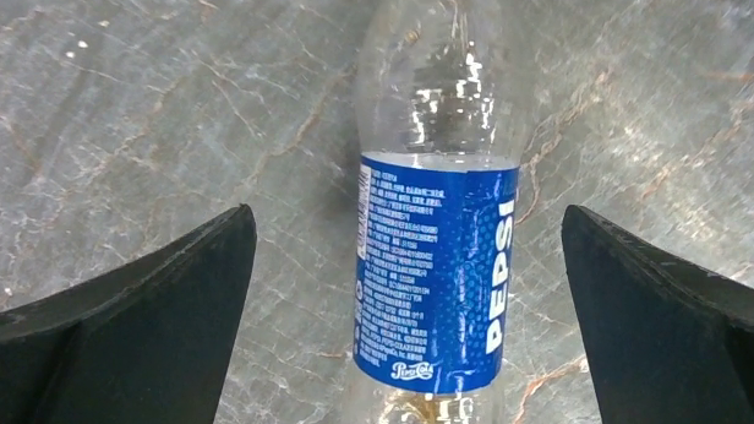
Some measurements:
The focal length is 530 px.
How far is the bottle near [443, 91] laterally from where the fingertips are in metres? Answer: 0.012 m right
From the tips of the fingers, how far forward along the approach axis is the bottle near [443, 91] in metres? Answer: 0.047 m
